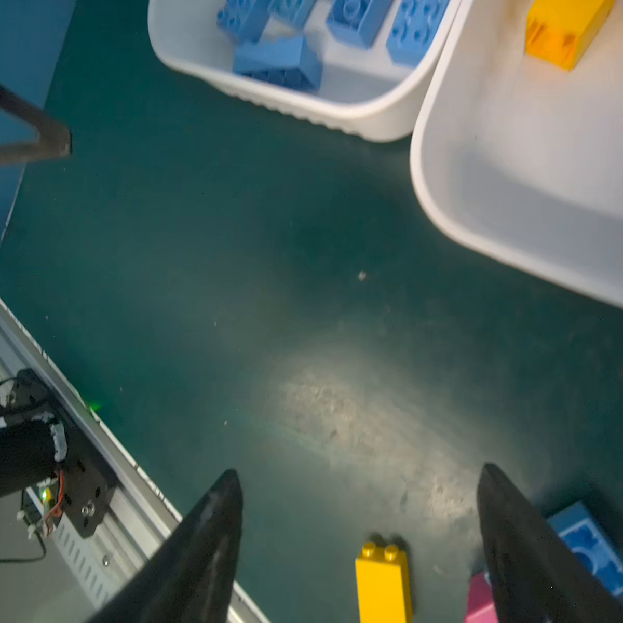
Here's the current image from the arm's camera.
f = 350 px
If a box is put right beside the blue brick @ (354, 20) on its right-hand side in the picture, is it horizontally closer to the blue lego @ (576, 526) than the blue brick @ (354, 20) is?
Yes
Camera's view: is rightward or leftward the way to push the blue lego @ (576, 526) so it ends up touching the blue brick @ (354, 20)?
Leftward
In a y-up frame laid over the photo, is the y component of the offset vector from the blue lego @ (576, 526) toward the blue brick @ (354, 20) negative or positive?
Positive
